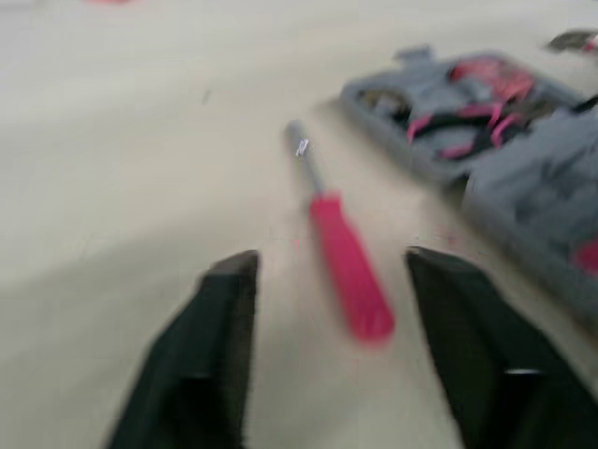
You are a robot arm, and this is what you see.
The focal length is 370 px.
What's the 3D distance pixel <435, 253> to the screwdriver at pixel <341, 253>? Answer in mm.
88 millimetres
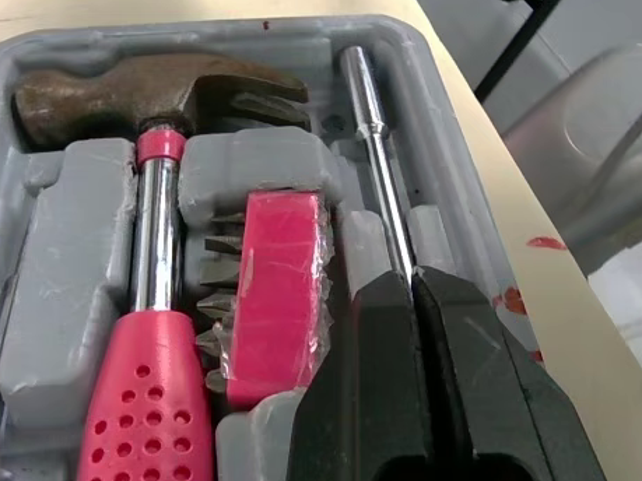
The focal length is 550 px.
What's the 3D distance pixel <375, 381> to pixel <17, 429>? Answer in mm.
69 millimetres
